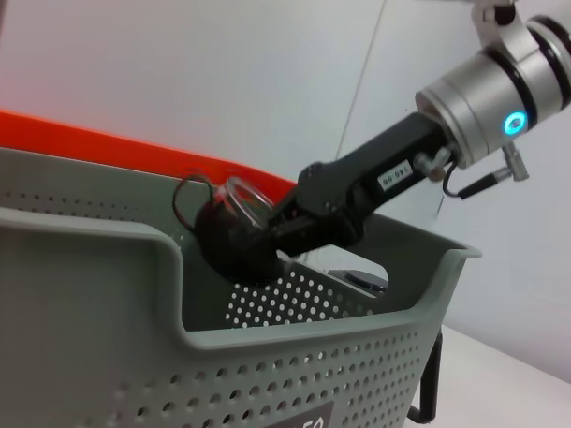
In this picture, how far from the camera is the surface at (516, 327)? approx. 93.4 centimeters
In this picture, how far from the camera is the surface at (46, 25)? approx. 38.4 centimeters
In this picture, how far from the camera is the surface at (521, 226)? approx. 93.3 centimeters
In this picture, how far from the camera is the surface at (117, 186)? approx. 44.0 centimeters
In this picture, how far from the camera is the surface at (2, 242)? approx. 13.5 centimeters
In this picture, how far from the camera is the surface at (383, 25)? approx. 67.4 centimeters
